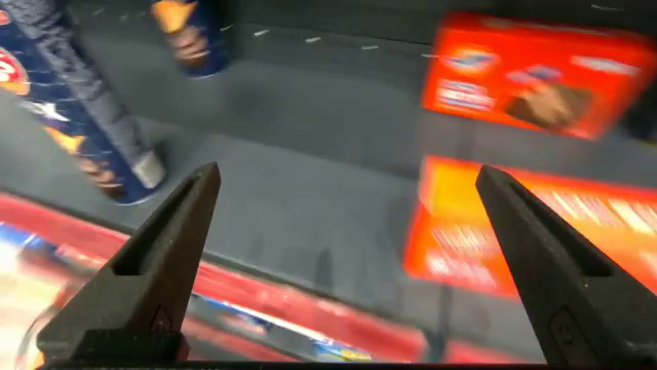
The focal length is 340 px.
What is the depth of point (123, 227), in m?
0.32
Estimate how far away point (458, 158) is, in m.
0.36
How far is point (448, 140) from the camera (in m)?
0.38
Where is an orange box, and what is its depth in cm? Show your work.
Location: (528, 75)
Endpoints: (530, 127), (549, 24)
Apparent span = √((549 − 530)² + (127 − 24)²) = 105 px
Actual span ≈ 10.7 cm
Distance = focal length × actual span ÷ apparent span = 340 × 10.7 ÷ 105 = 34.6 cm
